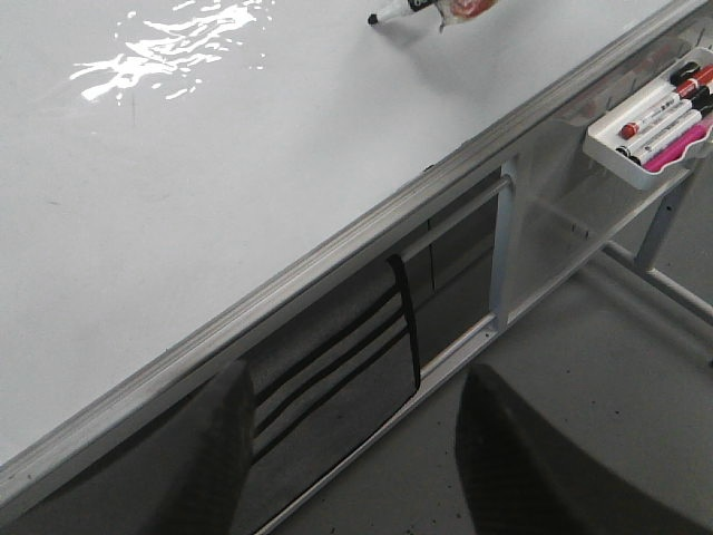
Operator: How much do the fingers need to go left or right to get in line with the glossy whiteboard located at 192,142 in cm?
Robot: Estimate: 8.8 centimetres to the left.
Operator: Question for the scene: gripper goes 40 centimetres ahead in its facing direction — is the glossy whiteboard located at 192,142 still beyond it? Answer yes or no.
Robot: no
